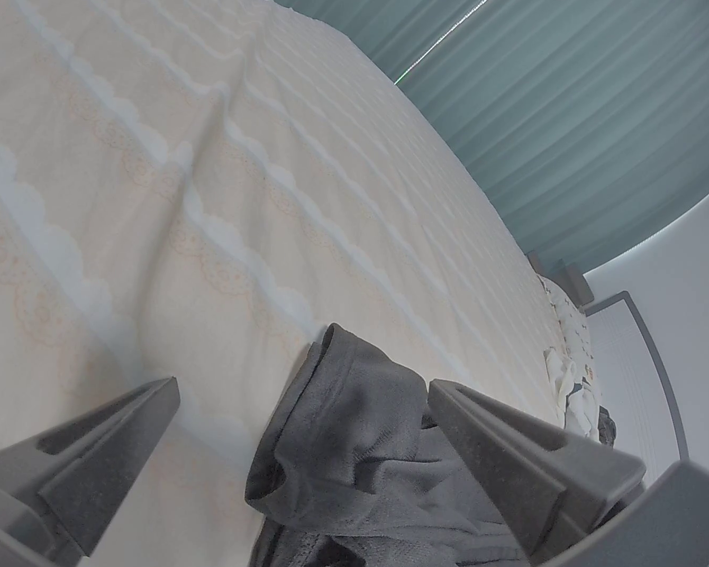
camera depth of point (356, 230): 22.7 cm
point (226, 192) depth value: 14.1 cm
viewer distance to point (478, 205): 83.0 cm
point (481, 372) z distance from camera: 30.7 cm
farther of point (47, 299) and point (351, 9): point (351, 9)
